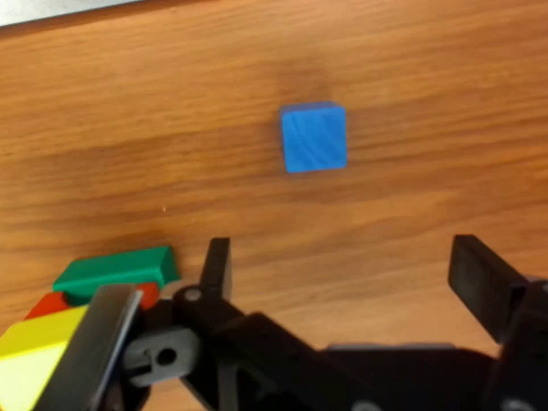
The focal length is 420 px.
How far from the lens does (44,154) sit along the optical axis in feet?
0.73

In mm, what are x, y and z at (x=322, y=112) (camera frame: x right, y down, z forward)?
(22, -41, 187)

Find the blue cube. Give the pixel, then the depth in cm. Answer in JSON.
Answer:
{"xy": [314, 137], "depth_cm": 19.1}

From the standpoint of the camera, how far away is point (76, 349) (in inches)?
3.60

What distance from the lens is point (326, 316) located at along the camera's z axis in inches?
10.44

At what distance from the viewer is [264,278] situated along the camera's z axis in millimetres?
254

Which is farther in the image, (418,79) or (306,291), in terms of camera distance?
(306,291)

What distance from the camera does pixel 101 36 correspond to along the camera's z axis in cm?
20.4

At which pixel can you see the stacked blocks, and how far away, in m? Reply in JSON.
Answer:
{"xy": [44, 333], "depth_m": 0.172}

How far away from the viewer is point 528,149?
8.93 inches

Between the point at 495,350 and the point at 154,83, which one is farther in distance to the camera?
the point at 495,350

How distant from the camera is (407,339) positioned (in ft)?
0.89

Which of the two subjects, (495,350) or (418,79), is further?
(495,350)

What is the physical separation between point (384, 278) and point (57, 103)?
207mm

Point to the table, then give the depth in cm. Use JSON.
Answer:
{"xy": [135, 171], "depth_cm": 22.8}

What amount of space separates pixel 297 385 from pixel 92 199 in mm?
193

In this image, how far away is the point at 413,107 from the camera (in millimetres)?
218

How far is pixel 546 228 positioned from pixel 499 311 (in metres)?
0.14

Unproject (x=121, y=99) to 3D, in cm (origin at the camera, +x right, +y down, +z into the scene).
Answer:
(-7.8, -5.4, 21.4)

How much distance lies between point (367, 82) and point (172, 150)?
4.24 inches
